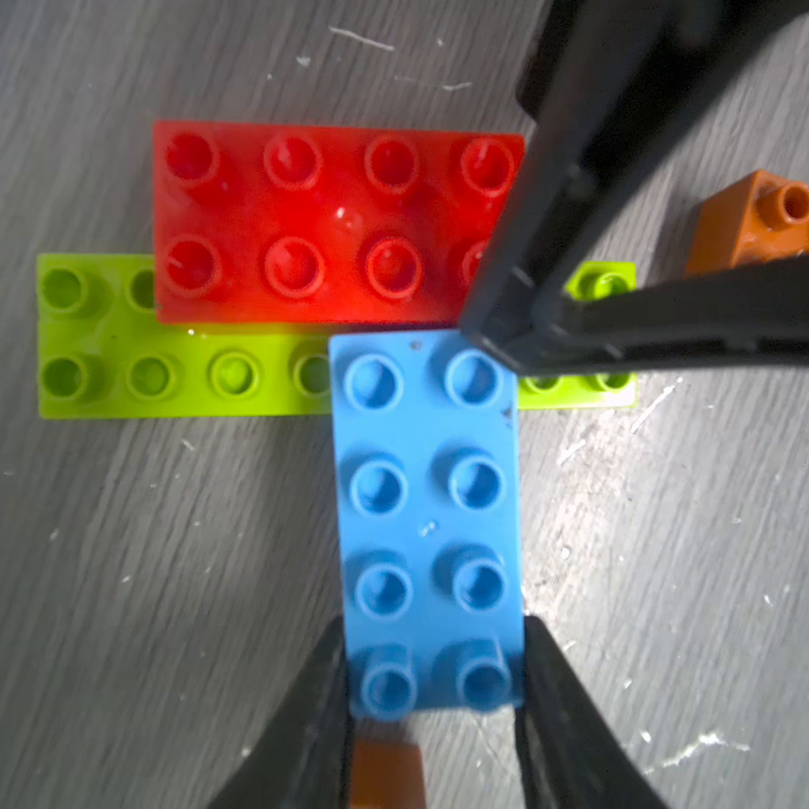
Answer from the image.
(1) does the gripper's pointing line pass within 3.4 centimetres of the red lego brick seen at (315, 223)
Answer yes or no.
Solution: no
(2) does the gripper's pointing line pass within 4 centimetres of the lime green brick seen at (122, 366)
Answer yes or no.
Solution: no
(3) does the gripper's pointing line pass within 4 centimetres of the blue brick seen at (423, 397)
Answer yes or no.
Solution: no
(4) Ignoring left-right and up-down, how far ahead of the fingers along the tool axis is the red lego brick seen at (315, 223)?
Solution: 2.0 centimetres
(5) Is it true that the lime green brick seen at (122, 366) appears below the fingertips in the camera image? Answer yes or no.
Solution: no
